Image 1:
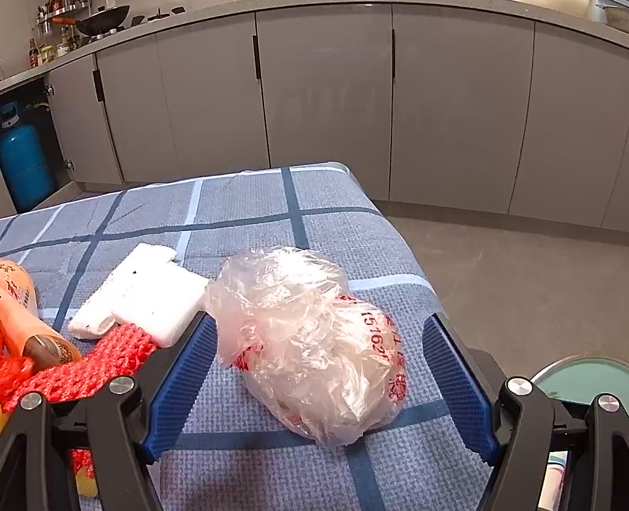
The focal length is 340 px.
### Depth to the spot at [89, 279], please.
Approximately 10.2 in

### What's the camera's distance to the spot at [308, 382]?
Approximately 4.8 in

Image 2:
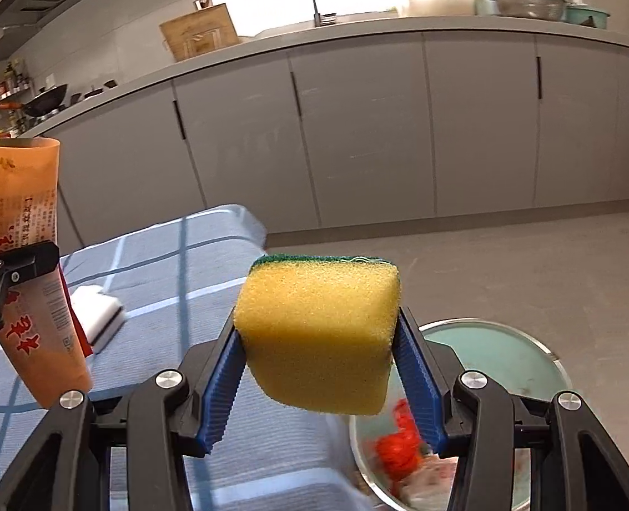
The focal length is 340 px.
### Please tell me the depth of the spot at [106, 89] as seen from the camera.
Approximately 53.1 in

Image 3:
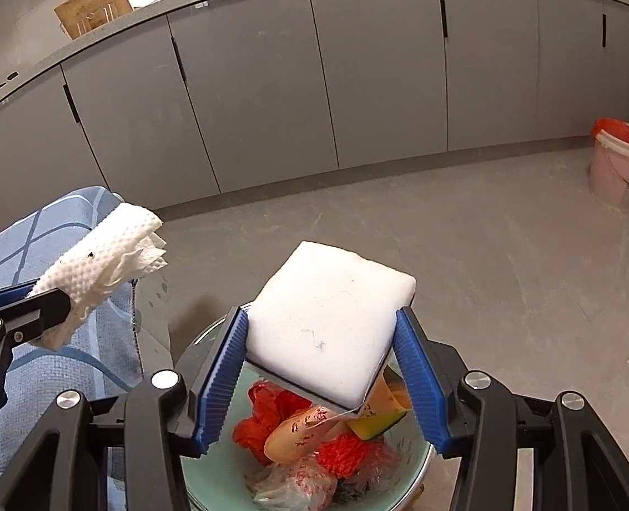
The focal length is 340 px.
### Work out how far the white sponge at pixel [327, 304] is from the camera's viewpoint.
Approximately 4.9 in

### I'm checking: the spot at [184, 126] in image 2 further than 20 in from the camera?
Yes

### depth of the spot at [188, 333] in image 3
Approximately 33.4 in

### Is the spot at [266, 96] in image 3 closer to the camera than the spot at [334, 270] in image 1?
No

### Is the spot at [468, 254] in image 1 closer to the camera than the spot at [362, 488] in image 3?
No

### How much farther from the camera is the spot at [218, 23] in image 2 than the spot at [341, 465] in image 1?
43.5 in

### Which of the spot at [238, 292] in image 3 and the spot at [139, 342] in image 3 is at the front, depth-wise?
The spot at [139, 342] in image 3

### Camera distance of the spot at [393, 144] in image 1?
Approximately 40.5 in

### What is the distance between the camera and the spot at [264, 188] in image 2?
Approximately 47.7 in

